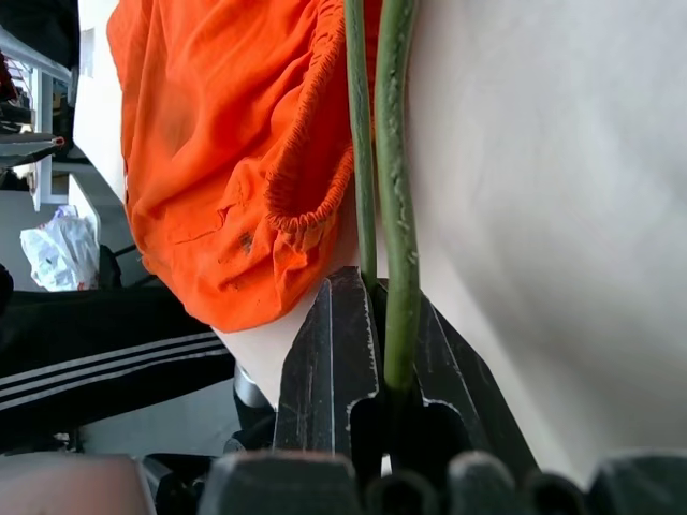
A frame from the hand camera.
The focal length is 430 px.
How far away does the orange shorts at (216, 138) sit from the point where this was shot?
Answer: 8.1 in.
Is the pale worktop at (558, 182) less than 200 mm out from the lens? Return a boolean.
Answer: true
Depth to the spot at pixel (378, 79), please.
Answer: Somewhere near 2.4 in.
